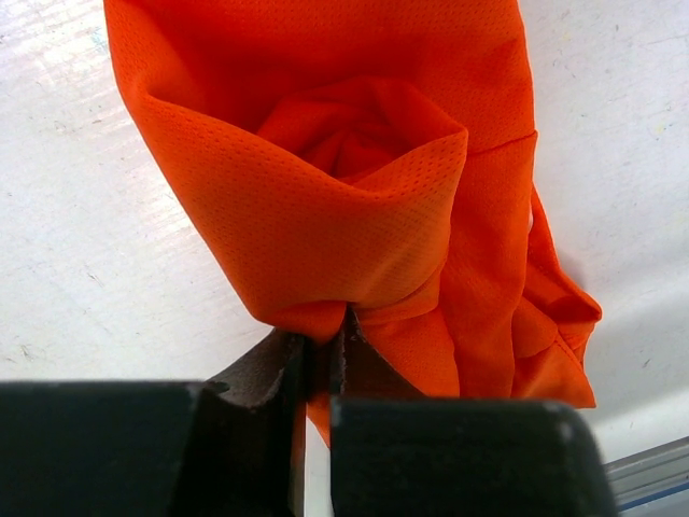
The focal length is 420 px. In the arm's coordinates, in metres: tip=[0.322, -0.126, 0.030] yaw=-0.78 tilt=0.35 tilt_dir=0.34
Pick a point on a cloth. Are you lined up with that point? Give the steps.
Cloth: at (355, 215)
Going straight down, the gripper lands at: (319, 276)
Gap right in the image ≈ 0.003 m
Gap up in the image ≈ 0.054 m
Image right, in the arm's axes = (cos(yaw), sin(yaw)) = (cos(-0.78), sin(-0.78)) = (0.711, -0.703)
Image up, in the arm's axes = (-sin(yaw), cos(yaw)) = (0.703, 0.711)
Move = gap right * image right + gap up * image up = 0.003 * (0.711, -0.703) + 0.054 * (0.703, 0.711) = (0.040, 0.036) m
Target = tip + move = (0.322, -0.126) + (0.040, 0.036) = (0.362, -0.090) m
Distance to move = sqrt(0.040^2 + 0.036^2) = 0.054 m
Lined up (within 0.02 m)? 0.054 >= 0.02, so no
